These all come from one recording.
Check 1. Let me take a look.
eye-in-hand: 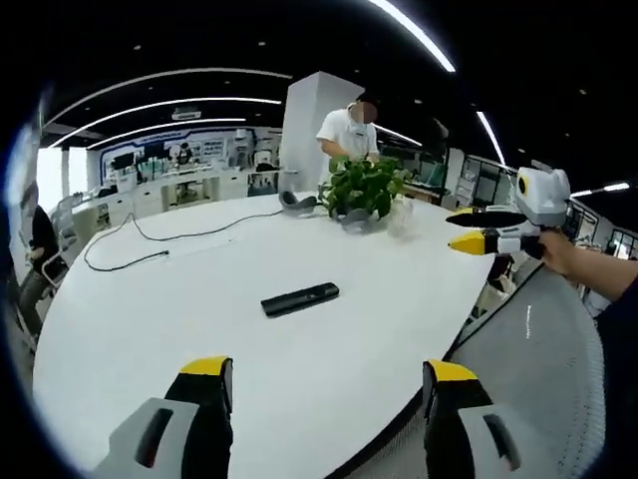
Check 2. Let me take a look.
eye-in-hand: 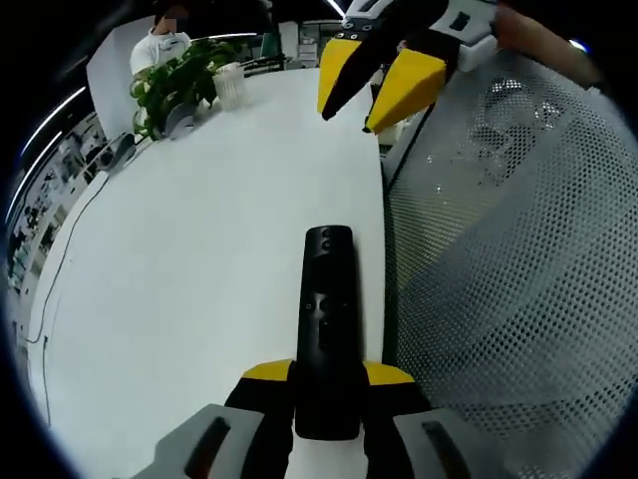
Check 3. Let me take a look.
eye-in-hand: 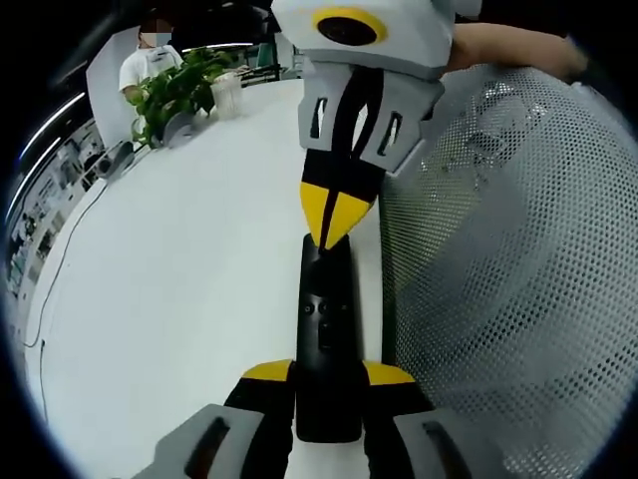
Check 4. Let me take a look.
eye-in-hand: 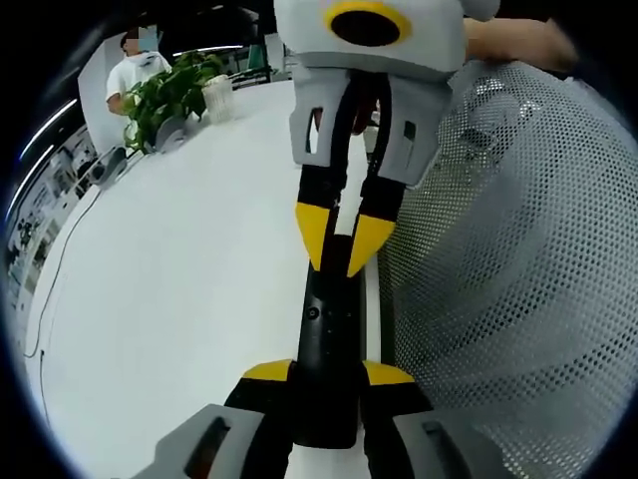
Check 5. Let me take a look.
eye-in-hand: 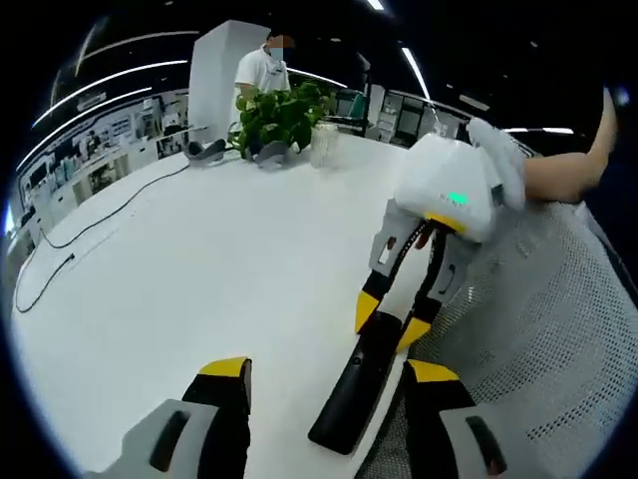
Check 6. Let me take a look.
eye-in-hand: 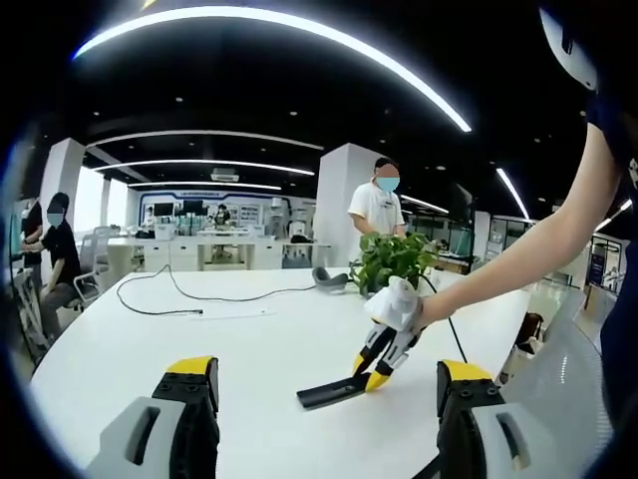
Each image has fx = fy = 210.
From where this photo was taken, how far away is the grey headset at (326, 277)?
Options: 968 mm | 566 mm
968 mm
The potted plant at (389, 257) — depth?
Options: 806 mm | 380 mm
806 mm
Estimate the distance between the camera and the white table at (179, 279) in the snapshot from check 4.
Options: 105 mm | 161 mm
161 mm
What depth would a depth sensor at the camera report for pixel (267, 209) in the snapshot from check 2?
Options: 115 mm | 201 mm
201 mm
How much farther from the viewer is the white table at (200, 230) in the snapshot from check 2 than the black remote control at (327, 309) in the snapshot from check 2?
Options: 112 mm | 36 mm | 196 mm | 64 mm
64 mm
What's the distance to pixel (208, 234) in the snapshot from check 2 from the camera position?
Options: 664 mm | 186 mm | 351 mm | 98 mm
186 mm
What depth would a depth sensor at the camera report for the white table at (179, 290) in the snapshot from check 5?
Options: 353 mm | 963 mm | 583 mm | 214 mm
214 mm
